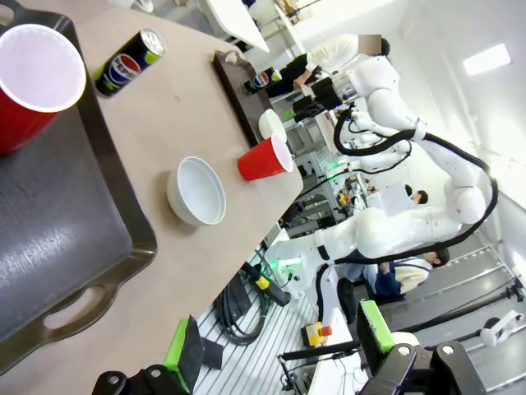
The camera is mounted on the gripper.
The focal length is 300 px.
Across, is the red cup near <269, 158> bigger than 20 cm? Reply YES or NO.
NO
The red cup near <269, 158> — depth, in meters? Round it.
roughly 0.64 m
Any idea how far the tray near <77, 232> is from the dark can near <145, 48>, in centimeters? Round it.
roughly 24 cm
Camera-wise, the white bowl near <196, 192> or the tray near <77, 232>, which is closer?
the tray
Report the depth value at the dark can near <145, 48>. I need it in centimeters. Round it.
roughly 33 cm
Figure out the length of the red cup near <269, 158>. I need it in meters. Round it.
roughly 0.13 m
